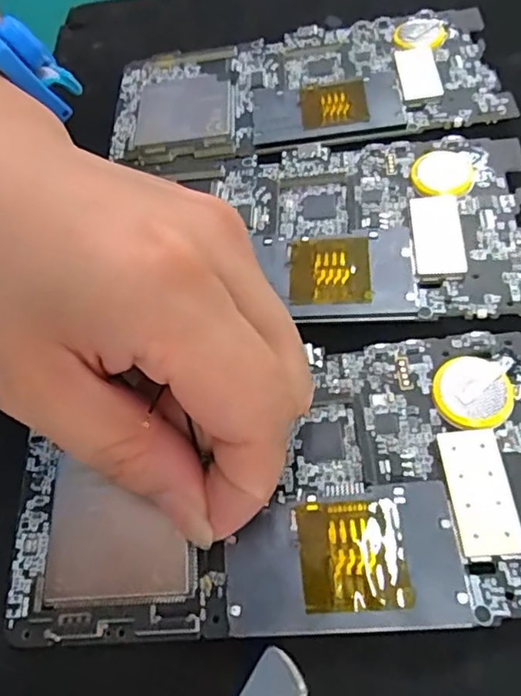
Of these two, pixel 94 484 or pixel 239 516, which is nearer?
pixel 239 516

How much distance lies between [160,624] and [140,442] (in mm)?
48

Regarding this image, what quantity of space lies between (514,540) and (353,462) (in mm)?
41

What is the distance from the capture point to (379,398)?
0.178m

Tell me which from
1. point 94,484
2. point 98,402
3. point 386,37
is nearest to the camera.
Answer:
point 98,402

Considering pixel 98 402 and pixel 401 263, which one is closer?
pixel 98 402

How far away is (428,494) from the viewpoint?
163mm

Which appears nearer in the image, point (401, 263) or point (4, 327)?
point (4, 327)

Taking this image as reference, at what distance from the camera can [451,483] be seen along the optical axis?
0.163 meters

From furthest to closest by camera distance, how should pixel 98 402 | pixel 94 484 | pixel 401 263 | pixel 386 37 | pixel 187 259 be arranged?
pixel 386 37
pixel 94 484
pixel 401 263
pixel 98 402
pixel 187 259

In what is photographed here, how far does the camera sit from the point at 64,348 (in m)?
0.138

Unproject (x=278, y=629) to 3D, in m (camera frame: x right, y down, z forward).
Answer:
(0.004, 0.067, 0.156)

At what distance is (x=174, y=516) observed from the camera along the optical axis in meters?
0.159

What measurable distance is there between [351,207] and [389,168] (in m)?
0.021

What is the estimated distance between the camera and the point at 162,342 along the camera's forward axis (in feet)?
0.413

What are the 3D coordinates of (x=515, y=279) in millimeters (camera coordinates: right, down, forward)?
(76, -21, 188)

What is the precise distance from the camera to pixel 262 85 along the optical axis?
0.249 m

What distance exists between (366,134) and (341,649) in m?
0.167

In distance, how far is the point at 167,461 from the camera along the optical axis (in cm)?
15.2

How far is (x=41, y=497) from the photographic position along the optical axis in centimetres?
18.1

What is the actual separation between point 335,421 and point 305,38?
0.585 ft

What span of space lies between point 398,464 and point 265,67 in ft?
0.585

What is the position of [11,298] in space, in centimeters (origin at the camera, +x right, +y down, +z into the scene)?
(-5.4, -1.1, 12.8)
